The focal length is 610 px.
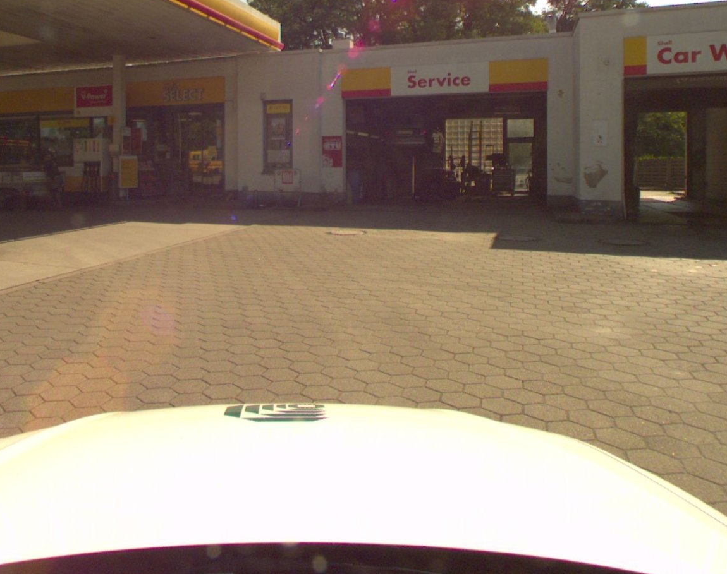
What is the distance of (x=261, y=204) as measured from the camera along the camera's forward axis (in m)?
16.4

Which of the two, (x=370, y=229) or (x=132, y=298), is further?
(x=370, y=229)

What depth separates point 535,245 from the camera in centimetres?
956

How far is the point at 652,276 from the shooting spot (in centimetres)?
754

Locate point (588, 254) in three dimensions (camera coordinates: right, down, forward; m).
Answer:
(2.91, -0.48, 8.78)

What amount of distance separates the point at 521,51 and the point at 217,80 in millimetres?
8864

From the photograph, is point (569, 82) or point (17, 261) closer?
point (17, 261)

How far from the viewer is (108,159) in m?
18.2

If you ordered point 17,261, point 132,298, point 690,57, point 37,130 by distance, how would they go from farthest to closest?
1. point 37,130
2. point 690,57
3. point 17,261
4. point 132,298

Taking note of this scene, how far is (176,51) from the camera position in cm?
1784

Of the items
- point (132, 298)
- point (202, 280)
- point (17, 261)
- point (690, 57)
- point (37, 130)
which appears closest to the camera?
point (132, 298)

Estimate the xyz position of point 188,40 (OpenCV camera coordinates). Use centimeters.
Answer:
(-498, -689, 1610)

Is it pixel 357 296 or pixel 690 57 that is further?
pixel 690 57

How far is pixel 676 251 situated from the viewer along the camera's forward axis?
918 centimetres

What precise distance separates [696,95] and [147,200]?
14.7 metres

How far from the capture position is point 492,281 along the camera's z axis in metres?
7.05

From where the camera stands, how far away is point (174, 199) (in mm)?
17697

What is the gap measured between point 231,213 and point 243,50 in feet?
20.2

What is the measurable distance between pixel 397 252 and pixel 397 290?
2.43 meters

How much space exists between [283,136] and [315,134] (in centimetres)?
470

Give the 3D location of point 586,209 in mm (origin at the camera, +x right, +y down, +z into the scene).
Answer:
(4404, -1617, 13256)

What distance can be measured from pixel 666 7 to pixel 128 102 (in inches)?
603

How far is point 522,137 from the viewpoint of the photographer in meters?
24.9
